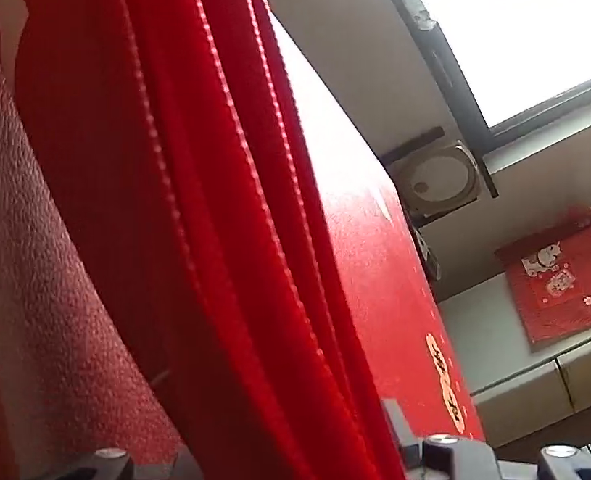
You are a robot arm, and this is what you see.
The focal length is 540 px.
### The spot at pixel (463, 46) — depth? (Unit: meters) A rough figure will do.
about 1.67 meters

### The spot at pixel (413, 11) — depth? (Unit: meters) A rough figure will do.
about 1.43 meters

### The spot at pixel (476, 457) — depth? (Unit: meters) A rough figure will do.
about 0.09 meters

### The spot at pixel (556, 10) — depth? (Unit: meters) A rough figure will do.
about 1.57 meters

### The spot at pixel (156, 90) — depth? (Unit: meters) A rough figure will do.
about 0.07 meters

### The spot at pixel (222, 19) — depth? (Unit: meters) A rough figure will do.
about 0.08 meters

